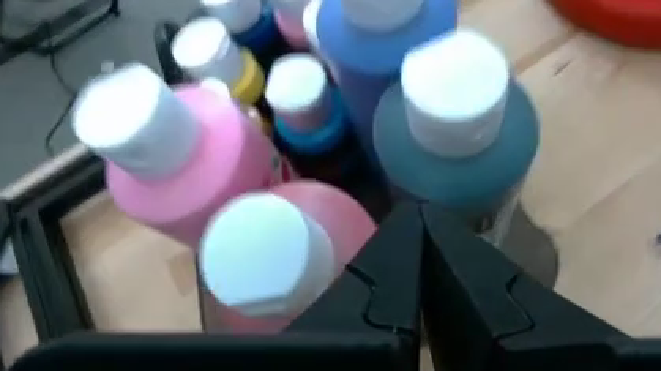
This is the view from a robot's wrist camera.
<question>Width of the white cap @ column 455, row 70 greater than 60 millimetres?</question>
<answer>No</answer>
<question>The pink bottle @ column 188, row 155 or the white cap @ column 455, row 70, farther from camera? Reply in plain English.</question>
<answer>Of the pink bottle @ column 188, row 155 and the white cap @ column 455, row 70, the more distant from the viewpoint is the pink bottle.</answer>
